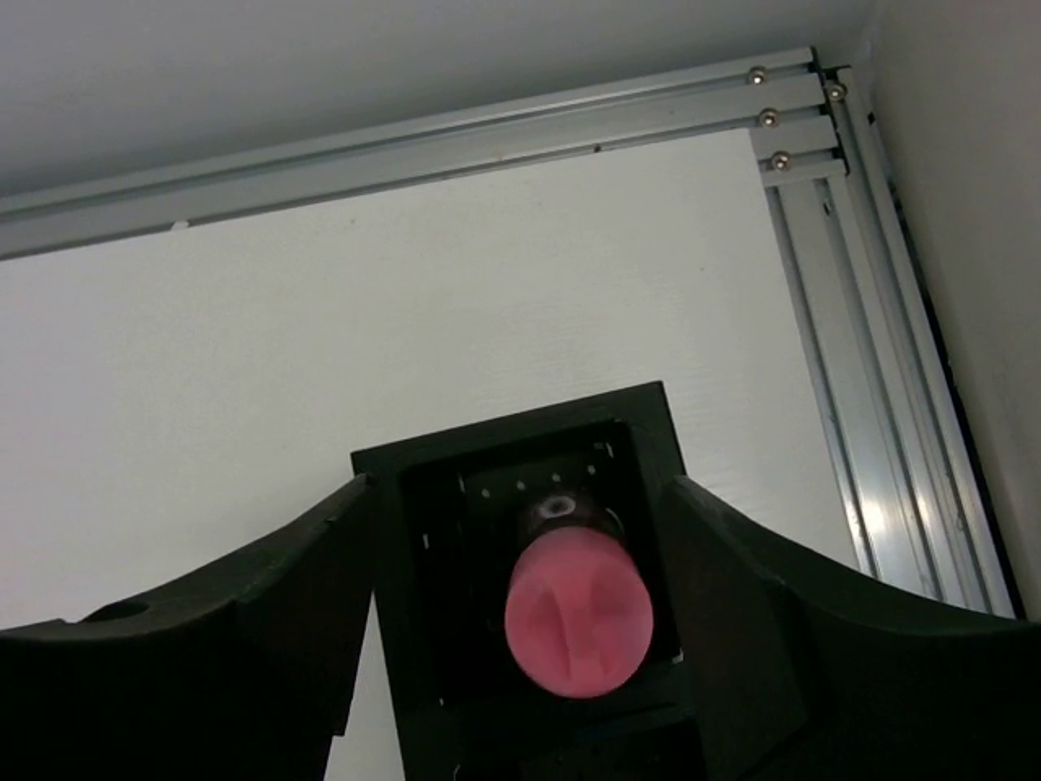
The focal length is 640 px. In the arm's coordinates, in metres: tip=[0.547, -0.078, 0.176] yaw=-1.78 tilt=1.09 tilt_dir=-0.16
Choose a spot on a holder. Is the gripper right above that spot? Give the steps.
Holder: pixel (488, 443)
Spot straight below the gripper: (537, 505)
Error right in the image ≈ -0.017 m
Error up in the image ≈ 0.021 m
Image right, in the arm's axes = (cos(yaw), sin(yaw)) = (cos(-1.78), sin(-1.78)) = (-0.208, -0.978)
Image up, in the arm's axes = (-sin(yaw), cos(yaw)) = (0.978, -0.208)
Move = error right × image right + error up × image up = -0.017 × (-0.208, -0.978) + 0.021 × (0.978, -0.208) = (0.024, 0.012) m
Target = tip + move = (0.547, -0.078) + (0.024, 0.012) = (0.571, -0.066) m
Length of the move = √(0.024² + 0.012²) = 0.027 m
Lined up (within 0.02 m)? 0.027 ≥ 0.02, so no
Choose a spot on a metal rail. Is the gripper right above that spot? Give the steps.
Metal rail: pixel (846, 326)
Spot straight below the gripper: (537, 505)
Error right in the image ≈ 0.162 m
Error up in the image ≈ 0.107 m
Image right, in the arm's axes = (cos(yaw), sin(yaw)) = (cos(-1.78), sin(-1.78)) = (-0.208, -0.978)
Image up, in the arm's axes = (-sin(yaw), cos(yaw)) = (0.978, -0.208)
Move = error right × image right + error up × image up = 0.162 × (-0.208, -0.978) + 0.107 × (0.978, -0.208) = (0.071, -0.181) m
Target = tip + move = (0.547, -0.078) + (0.071, -0.181) = (0.618, -0.259) m
Length of the move = √(0.071² + (-0.181)²) = 0.194 m
Lined up (within 0.02 m)? 0.194 ≥ 0.02, so no
